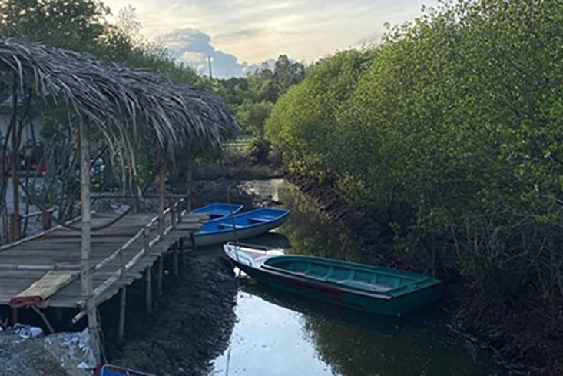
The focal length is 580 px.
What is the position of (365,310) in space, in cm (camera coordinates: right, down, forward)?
(187, 274, 1323)

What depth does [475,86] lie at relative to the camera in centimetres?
925

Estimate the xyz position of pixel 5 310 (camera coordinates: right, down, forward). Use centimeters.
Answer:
(-481, 213, 984)

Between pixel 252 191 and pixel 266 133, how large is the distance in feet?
22.4

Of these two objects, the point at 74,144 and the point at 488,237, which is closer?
the point at 488,237

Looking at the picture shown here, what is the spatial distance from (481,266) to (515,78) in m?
4.68

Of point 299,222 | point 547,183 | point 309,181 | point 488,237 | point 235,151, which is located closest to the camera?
point 547,183

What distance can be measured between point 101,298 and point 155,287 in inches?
191

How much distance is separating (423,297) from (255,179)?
26.2m

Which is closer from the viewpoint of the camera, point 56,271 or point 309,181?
point 56,271

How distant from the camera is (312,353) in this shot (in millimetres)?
11686

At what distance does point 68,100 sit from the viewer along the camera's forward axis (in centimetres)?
769

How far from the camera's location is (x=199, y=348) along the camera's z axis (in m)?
10.9

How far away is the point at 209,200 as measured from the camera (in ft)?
91.5

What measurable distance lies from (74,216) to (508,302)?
11034 millimetres

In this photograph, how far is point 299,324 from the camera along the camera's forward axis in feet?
43.3

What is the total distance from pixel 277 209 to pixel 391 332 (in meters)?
9.95

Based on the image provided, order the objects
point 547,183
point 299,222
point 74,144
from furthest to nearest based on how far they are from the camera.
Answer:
point 299,222 > point 74,144 > point 547,183

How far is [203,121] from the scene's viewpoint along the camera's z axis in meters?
12.6

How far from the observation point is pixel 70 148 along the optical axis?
15771 millimetres

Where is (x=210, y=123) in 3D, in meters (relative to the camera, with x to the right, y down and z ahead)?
(-1.60, -1.45, 13.07)

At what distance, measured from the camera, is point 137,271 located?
10.2 metres

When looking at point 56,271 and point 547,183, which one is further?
point 56,271
